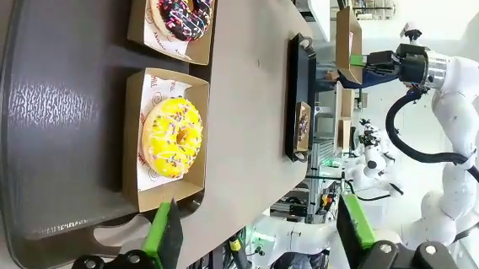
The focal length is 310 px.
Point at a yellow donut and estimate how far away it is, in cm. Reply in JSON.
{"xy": [173, 125], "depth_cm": 32.3}
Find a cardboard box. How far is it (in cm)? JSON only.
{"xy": [179, 190], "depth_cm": 35.6}
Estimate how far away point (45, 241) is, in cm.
19.3
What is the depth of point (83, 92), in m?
0.243
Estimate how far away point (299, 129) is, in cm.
88.1
